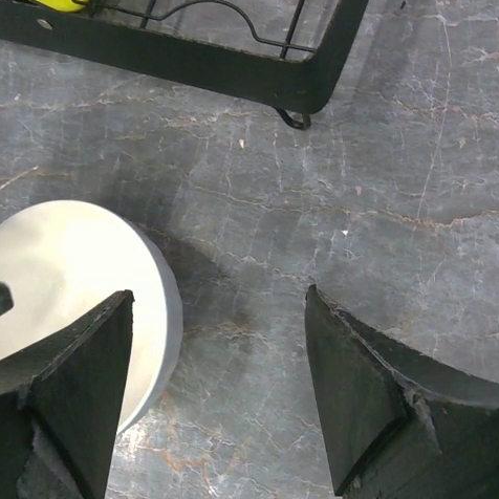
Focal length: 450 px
The dish rack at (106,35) closer than 120 mm to the fingertips? Reply YES or NO.
Answer:
NO
